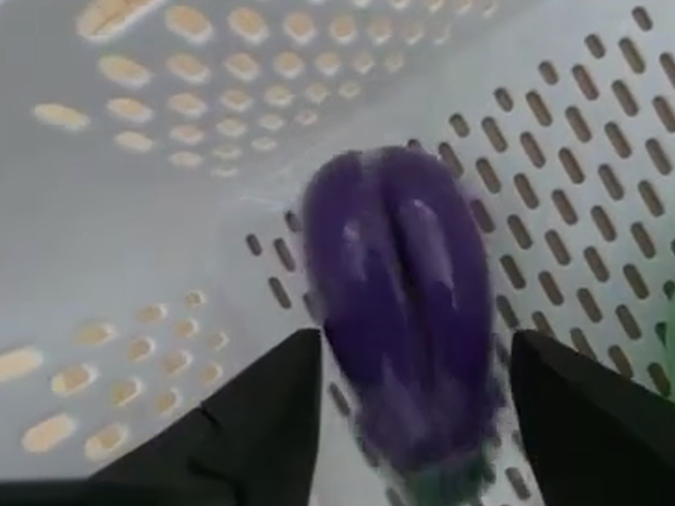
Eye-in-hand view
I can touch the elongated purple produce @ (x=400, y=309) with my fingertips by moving 4 millimetres to the left, 12 millimetres up and 3 millimetres back.
